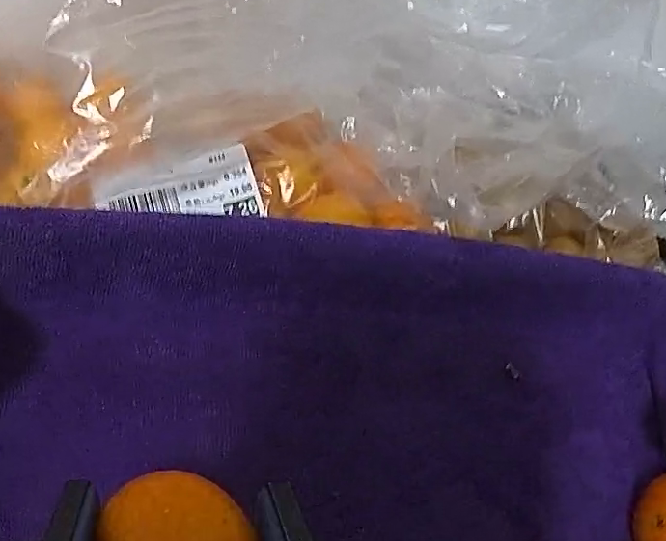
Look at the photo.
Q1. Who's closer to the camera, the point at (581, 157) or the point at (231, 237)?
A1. point at (231, 237)

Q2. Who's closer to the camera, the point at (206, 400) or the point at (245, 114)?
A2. point at (206, 400)

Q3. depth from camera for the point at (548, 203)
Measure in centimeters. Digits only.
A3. 25.7

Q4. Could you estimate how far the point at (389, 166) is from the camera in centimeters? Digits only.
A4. 23.2

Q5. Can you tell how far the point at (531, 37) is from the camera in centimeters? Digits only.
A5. 23.2

